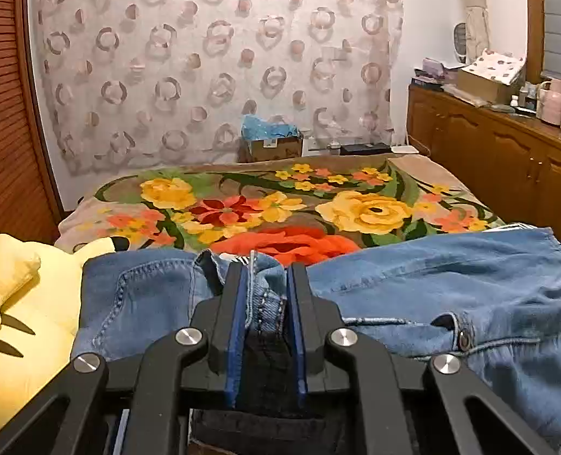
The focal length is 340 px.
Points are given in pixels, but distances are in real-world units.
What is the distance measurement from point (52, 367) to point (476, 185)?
182.8 centimetres

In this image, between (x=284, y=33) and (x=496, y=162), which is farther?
(x=284, y=33)

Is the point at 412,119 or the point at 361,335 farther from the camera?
the point at 412,119

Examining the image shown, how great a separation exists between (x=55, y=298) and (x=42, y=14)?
1735 millimetres

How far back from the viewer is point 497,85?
130.3 cm

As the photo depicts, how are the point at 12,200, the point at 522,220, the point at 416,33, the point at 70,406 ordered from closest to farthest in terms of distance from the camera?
the point at 70,406, the point at 12,200, the point at 522,220, the point at 416,33

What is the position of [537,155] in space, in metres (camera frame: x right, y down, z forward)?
(1.115, -0.274, 1.118)

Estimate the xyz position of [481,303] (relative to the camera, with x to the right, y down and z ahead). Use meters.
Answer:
(0.209, 0.084, 0.301)

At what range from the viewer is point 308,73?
1744mm

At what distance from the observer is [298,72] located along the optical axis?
1.73 metres

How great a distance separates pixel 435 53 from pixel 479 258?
200.4 cm

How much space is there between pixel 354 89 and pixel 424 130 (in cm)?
51.4

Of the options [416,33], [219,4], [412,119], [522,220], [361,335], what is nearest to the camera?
[361,335]

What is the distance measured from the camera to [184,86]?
64.36 inches

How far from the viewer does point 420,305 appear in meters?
0.32

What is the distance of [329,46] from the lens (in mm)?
1679

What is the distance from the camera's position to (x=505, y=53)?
1.42 m

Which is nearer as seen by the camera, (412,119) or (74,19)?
(74,19)

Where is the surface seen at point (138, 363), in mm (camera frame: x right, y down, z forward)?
(-34, 35, 74)

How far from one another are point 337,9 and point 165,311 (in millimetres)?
1874

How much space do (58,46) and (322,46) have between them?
1487mm

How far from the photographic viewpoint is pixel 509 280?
33.0cm

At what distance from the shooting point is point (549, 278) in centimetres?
31.9
